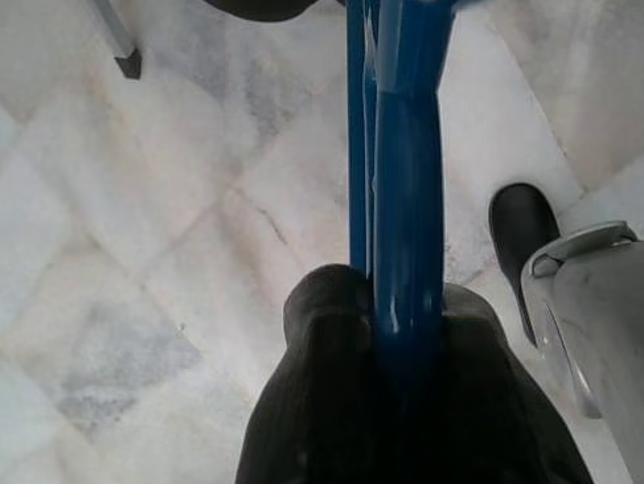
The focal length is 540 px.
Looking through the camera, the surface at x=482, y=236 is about 613 mm away.
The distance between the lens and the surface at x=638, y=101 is 544 mm.
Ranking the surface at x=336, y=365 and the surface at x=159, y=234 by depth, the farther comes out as the surface at x=159, y=234.
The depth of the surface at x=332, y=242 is 663 mm.
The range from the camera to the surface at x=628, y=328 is 168 mm.
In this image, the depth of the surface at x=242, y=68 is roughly 653 mm.
